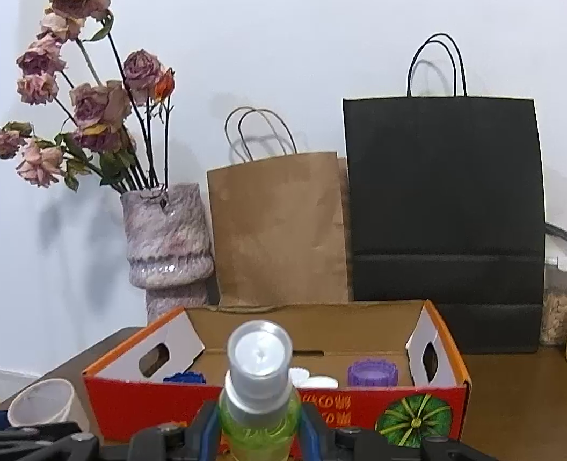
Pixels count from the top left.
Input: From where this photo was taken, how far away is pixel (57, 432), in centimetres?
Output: 14.5 centimetres
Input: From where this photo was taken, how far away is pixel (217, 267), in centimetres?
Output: 61.8 centimetres
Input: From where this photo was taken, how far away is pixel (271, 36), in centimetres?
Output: 60.5 centimetres
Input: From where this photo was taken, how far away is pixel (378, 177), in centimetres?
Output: 48.4 centimetres
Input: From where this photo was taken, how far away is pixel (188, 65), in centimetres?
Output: 64.6 centimetres
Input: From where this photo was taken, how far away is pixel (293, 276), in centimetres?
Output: 55.6 centimetres
